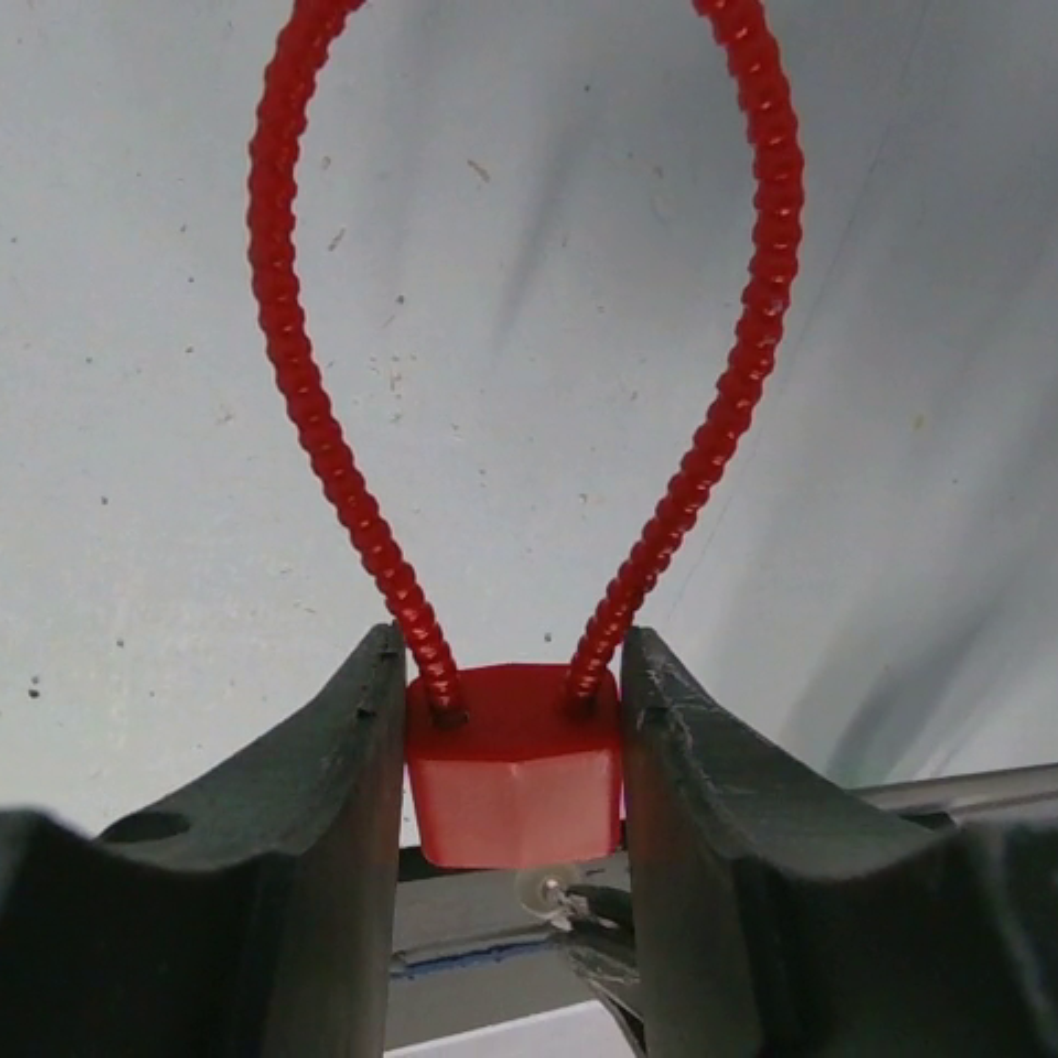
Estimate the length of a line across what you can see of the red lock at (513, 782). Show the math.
Actual span ≈ 3.1 cm
Edges: (513, 664), (513, 867)
Apparent span = 867 - 664 = 203 px
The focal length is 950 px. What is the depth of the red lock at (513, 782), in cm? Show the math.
Depth = focal length · actual span / apparent span = 950 · 3.1 / 203 = 14.5 cm
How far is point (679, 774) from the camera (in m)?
0.091
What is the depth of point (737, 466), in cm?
31.6
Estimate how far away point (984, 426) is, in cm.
36.0
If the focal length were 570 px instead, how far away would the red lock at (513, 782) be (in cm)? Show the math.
Depth = focal length · actual span / apparent span = 570 · 3.1 / 203 = 8.7 cm
